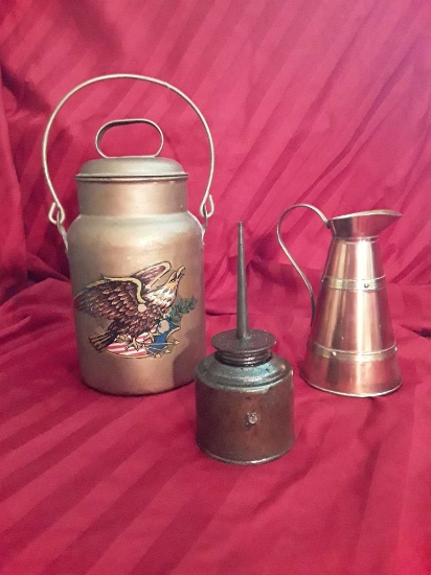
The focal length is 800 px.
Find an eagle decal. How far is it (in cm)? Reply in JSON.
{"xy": [136, 311], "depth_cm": 59.9}
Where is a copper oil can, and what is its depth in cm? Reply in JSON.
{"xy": [244, 392], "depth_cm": 51.7}
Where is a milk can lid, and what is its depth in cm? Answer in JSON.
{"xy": [131, 168], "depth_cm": 58.8}
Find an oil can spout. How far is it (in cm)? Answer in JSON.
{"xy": [242, 290], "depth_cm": 53.0}
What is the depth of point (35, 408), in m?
0.605
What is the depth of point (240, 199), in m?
0.794
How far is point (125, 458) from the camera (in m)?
0.540
